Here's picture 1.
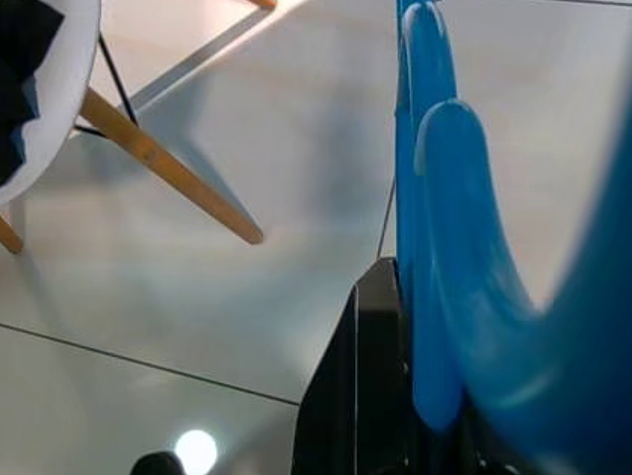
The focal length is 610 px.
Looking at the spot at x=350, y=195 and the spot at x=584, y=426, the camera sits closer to the spot at x=584, y=426.
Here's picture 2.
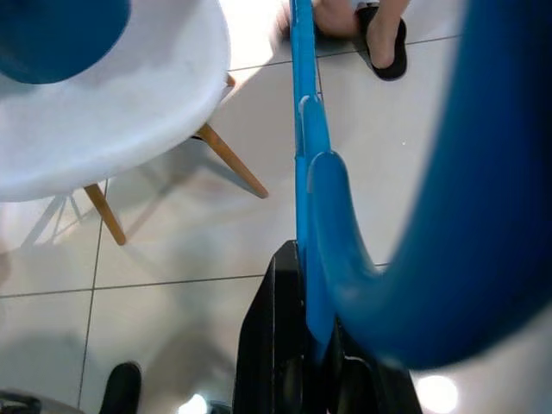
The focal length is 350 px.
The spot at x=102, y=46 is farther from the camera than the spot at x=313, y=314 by 42.2cm.
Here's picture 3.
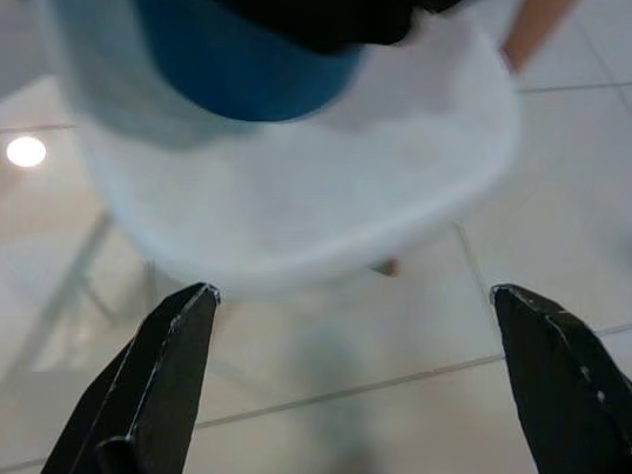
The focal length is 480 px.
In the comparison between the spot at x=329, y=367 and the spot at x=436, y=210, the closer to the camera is the spot at x=436, y=210.
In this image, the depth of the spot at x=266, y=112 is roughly 45.7cm.
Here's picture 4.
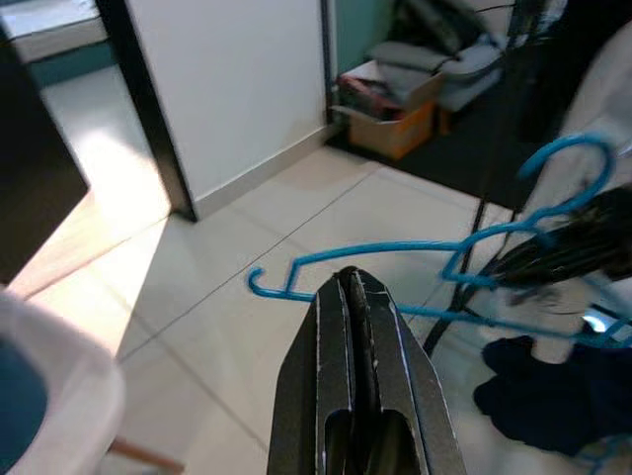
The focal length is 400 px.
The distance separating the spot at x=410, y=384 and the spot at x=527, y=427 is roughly 98.4cm.
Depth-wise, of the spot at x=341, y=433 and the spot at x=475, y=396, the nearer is the spot at x=341, y=433.
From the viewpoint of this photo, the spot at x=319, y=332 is 8.3cm away.
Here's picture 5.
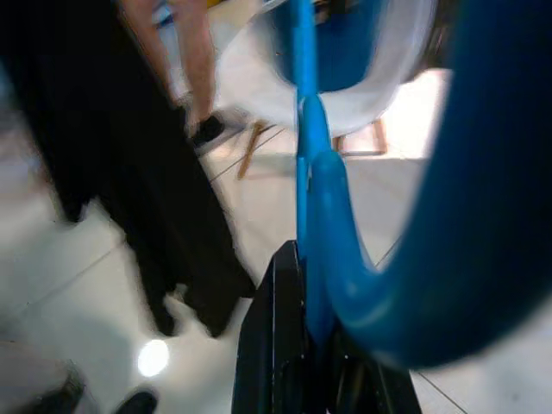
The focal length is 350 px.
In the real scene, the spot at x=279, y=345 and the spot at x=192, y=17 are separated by 96.5cm, point to point.
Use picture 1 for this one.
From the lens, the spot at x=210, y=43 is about 83.4cm away.
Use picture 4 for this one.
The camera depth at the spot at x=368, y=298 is 8.9cm.
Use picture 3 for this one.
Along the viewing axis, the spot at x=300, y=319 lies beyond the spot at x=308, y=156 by 33.2cm.
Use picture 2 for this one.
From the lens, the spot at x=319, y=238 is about 6.4cm away.
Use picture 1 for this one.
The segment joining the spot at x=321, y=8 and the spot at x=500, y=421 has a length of 80.7cm.
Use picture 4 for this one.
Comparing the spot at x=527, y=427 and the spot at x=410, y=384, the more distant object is the spot at x=527, y=427.
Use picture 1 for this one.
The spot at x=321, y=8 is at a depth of 80.6cm.
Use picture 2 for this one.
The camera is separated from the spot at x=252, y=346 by 6.5cm.
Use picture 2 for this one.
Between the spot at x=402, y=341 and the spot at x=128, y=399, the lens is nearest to the spot at x=402, y=341.
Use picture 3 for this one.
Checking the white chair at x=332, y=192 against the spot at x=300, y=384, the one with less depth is the white chair at x=332, y=192.
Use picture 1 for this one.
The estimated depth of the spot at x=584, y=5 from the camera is 70.9cm.
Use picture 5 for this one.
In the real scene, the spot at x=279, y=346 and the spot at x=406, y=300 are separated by 2.6cm, point to point.
